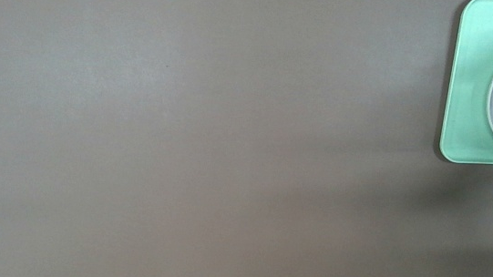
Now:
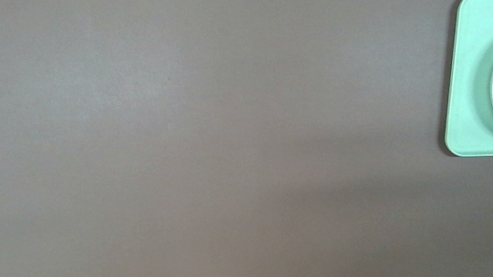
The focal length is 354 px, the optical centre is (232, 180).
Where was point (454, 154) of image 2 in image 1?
[448, 160]
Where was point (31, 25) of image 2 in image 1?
[29, 1]
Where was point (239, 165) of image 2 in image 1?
[233, 158]
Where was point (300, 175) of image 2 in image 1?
[293, 171]
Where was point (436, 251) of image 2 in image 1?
[423, 255]
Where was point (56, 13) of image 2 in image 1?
out of view
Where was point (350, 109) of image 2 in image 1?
[347, 108]
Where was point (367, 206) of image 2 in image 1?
[358, 206]
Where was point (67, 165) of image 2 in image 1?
[59, 147]
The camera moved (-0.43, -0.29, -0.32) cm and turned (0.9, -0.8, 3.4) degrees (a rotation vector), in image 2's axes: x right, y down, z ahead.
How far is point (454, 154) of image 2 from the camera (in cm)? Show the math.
Match in image 1: (448, 160)
Lens distortion: small
With the camera's turn undone = (448, 160) rotated by (-0.9, 0.8, -3.4) degrees = (453, 152)
Disparity in y = 152 - 154 = -2 px, too small to triangulate
Depth ≈ 60.8 cm
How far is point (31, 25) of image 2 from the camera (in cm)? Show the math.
Match in image 1: (29, 1)
Lens distortion: small
With the camera's turn undone = (29, 1) rotated by (-0.9, 0.8, -3.4) degrees = (27, 21)
Disparity in x = 27 - 31 = -4 px, too small to triangulate
Depth ≈ 56.6 cm
